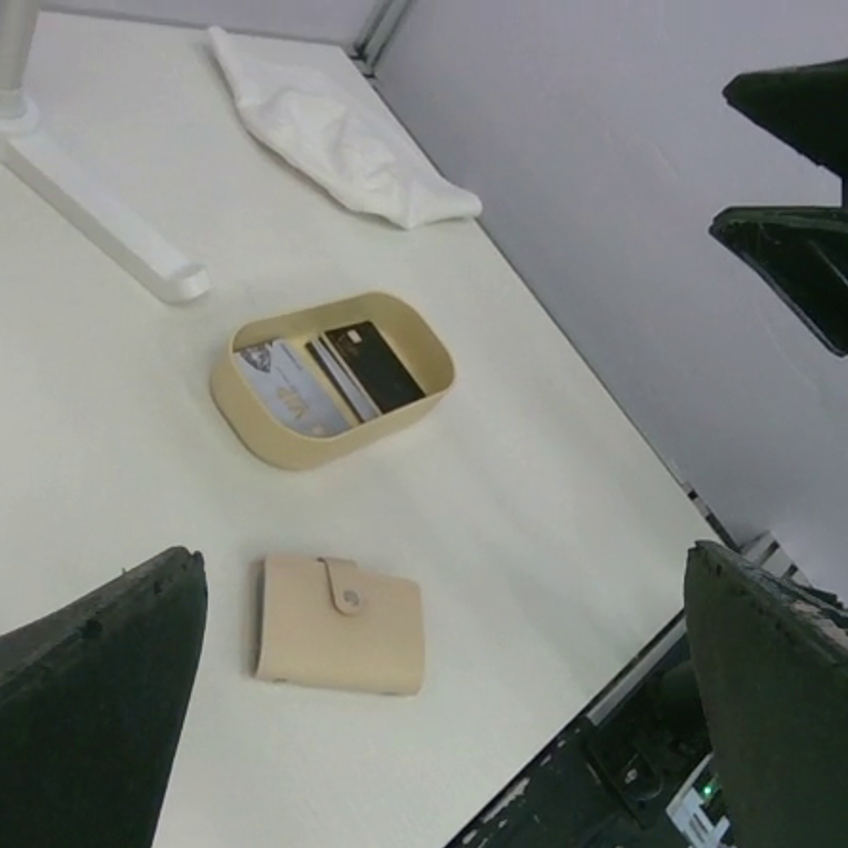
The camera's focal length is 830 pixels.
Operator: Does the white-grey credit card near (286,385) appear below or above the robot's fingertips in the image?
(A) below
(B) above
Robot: (B) above
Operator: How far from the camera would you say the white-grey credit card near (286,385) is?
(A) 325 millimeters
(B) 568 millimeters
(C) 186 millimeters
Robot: (B) 568 millimeters
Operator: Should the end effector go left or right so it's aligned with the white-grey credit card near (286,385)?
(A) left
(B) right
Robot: (A) left
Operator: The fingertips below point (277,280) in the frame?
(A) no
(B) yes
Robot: (B) yes
